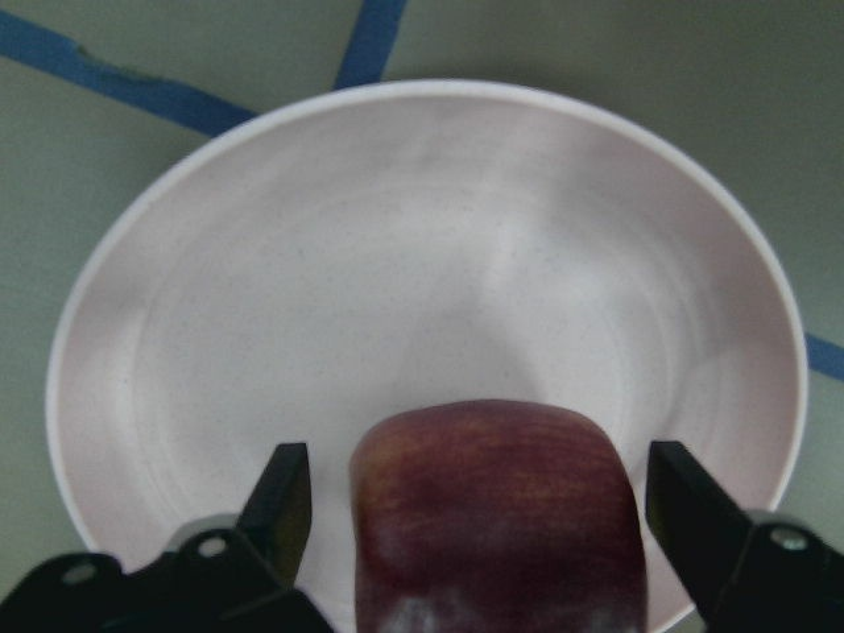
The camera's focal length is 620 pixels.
Input: For the fingertips to meet the plate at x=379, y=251, what sideways, vertical and forward/back shift is required?
Output: 0.026 metres left, 0.053 metres up and 0.015 metres forward in the hand's frame.
Input: How far into the scene is the apple, counting from the camera?
Output: Its depth is about 0.124 metres.
Input: What's the left-right separation from the fingertips to the apple?
Output: Probably 0.002 metres right.
